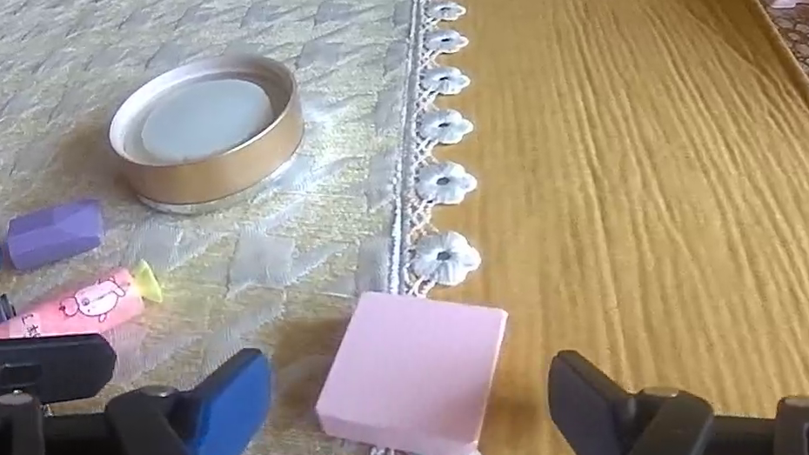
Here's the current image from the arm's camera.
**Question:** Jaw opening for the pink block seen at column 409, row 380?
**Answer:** 4.0 cm

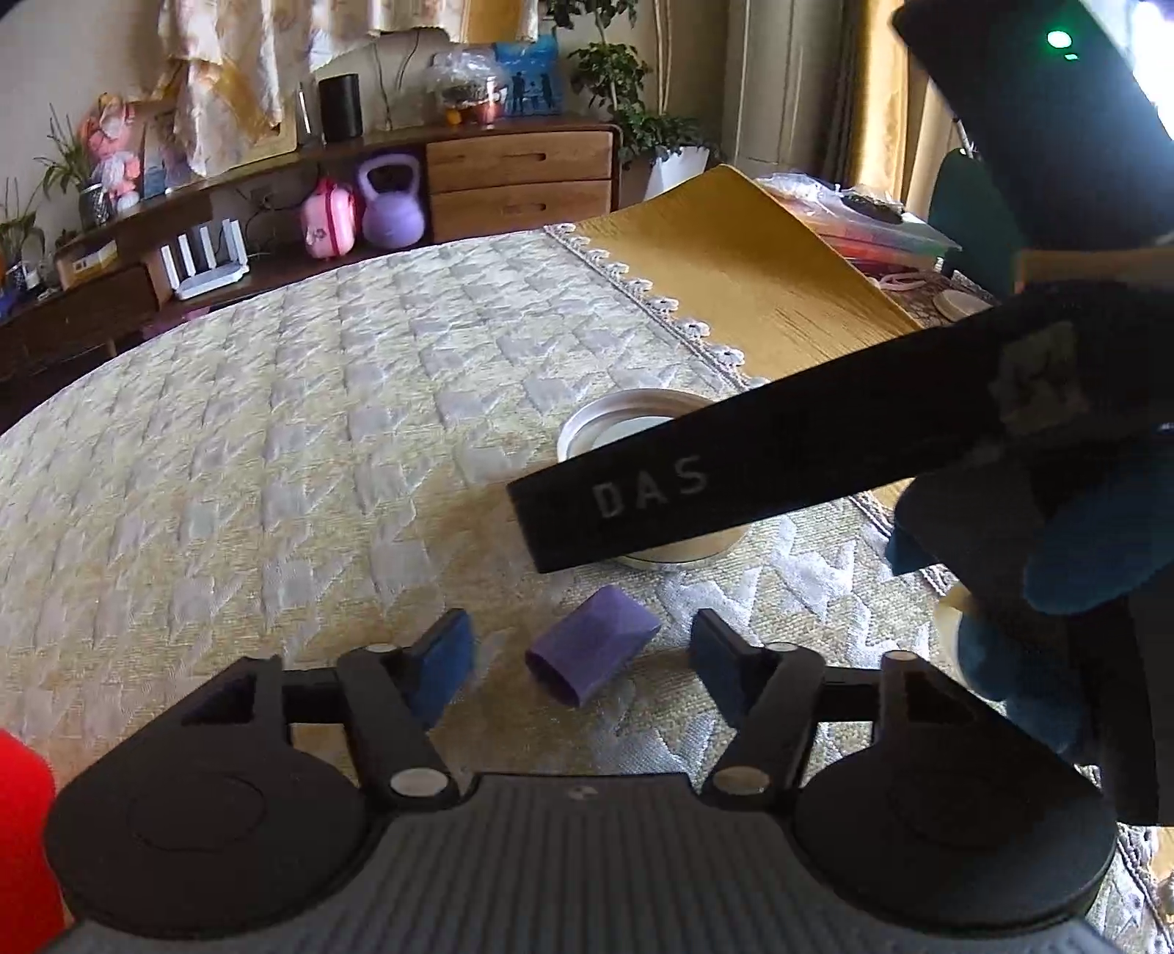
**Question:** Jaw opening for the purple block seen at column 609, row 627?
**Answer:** 2.1 cm

